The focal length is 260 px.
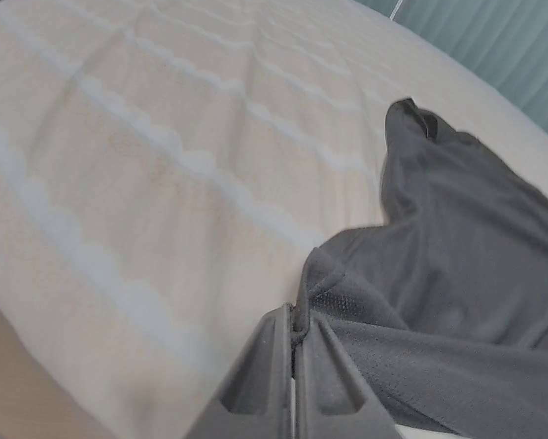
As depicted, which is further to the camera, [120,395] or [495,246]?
[495,246]

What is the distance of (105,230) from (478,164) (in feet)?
1.132

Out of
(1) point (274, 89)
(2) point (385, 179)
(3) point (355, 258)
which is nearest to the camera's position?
(3) point (355, 258)

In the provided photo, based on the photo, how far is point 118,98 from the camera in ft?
0.495

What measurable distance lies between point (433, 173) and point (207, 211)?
190 mm

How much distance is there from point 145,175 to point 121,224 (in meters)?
0.031

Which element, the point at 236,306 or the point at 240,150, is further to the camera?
the point at 240,150

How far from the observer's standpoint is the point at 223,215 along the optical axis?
0.132 metres

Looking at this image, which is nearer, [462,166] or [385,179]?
[385,179]

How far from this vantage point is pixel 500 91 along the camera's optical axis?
3.441 ft

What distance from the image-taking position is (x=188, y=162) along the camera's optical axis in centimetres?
14.2

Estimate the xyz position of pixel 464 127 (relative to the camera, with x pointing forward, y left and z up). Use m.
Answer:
(0.318, -0.298, 0.136)

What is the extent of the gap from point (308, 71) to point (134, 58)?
0.574 feet

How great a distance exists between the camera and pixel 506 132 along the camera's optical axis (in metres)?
0.429

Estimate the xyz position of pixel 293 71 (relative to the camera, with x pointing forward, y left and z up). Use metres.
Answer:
(0.236, -0.019, 0.152)

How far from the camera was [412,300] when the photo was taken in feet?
0.406

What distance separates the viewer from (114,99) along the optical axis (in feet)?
0.491

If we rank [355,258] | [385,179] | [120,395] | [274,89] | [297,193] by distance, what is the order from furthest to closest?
[274,89] → [385,179] → [297,193] → [355,258] → [120,395]

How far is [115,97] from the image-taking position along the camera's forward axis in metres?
0.151

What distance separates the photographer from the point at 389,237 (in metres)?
0.138

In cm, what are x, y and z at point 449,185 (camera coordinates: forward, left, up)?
(19.1, -15.1, 2.6)

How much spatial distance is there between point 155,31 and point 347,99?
0.216 m

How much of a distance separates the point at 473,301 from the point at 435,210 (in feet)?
0.230
